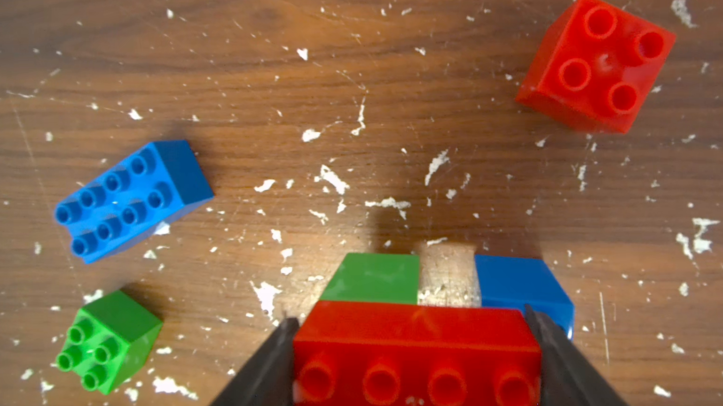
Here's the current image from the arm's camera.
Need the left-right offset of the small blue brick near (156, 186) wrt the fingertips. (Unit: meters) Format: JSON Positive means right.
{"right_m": -0.115}
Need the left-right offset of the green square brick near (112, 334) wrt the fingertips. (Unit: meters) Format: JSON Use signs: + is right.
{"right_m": -0.145}
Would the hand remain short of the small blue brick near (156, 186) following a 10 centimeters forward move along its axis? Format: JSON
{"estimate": false}
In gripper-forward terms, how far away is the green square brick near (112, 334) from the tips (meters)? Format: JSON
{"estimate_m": 0.039}
